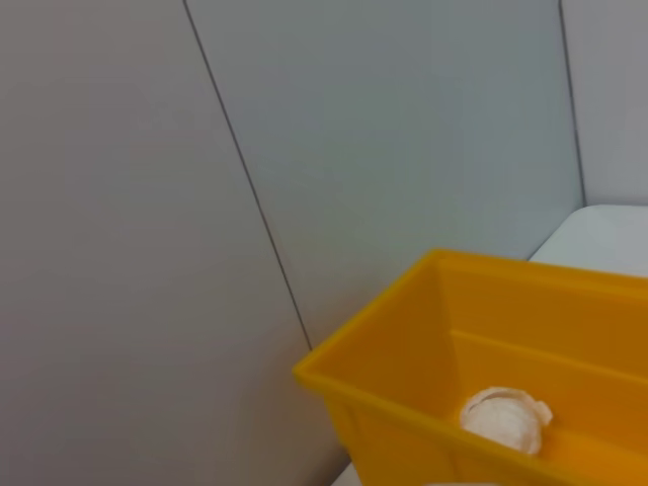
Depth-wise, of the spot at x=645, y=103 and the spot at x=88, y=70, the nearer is the spot at x=88, y=70.
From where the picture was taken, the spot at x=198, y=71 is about 0.331 meters away.
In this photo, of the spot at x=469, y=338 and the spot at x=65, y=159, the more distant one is the spot at x=469, y=338.
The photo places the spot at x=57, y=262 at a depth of 0.289 meters.
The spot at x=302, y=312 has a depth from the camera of 0.402 meters.
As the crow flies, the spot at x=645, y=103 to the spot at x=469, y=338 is 0.334 meters.
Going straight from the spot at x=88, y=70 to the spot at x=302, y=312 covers 0.194 meters.
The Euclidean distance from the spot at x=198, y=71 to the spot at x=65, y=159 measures 0.087 meters.
